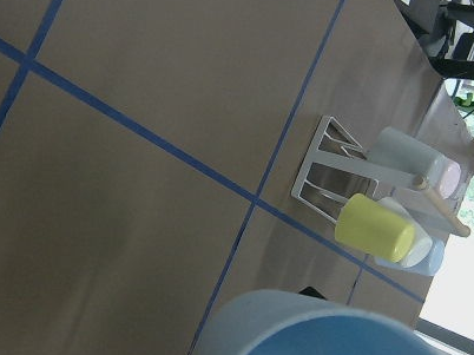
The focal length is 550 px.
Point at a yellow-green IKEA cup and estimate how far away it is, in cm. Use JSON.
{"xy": [368, 225], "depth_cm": 72.4}
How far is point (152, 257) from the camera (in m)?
0.635
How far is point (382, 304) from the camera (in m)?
1.133
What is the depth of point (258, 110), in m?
0.710
